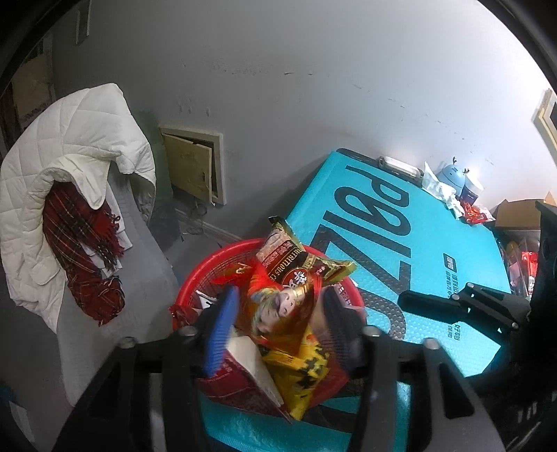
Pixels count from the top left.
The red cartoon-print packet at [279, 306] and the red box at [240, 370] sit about 1.9 inches from each other.
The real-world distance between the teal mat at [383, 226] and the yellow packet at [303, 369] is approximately 12.3 inches.
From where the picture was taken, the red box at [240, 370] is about 4.2 inches away.
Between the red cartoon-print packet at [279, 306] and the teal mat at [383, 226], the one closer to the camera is the red cartoon-print packet.
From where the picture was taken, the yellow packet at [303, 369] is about 4.9 inches away.
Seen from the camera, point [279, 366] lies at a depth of 4.9 inches.
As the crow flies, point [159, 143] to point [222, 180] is 14.0 inches.
